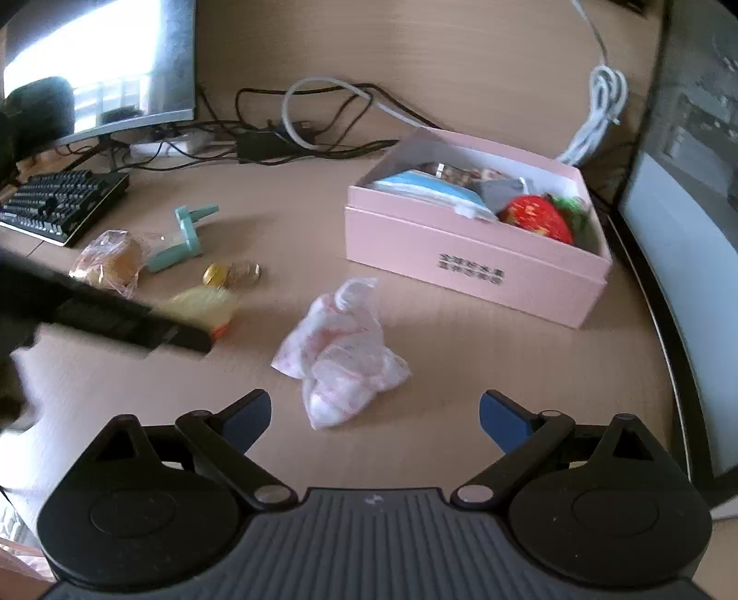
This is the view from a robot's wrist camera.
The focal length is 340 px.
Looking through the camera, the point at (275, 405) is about 0.193 m away.
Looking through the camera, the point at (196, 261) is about 0.280 m away.
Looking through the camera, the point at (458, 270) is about 0.246 m away.
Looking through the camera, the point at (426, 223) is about 0.231 m away.
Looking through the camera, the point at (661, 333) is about 0.210 m away.
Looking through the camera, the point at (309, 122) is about 0.445 m away.
